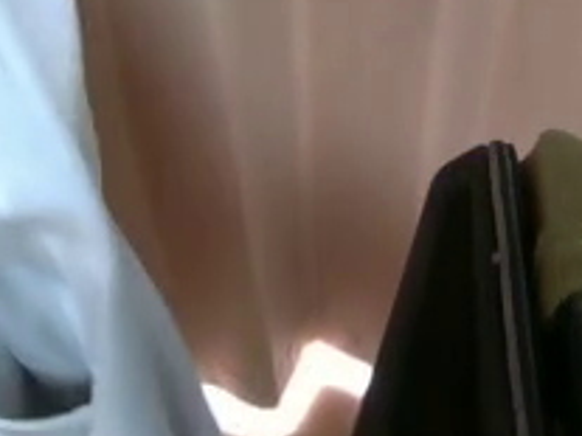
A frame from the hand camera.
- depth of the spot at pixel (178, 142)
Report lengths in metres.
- 0.74 metres
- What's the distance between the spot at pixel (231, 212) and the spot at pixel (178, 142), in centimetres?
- 10 centimetres
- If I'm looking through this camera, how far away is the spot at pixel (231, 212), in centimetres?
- 82 centimetres
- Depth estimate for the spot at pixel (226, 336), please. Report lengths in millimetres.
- 953 millimetres
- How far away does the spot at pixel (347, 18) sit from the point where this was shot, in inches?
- 27 inches
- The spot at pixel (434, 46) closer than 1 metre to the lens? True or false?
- true
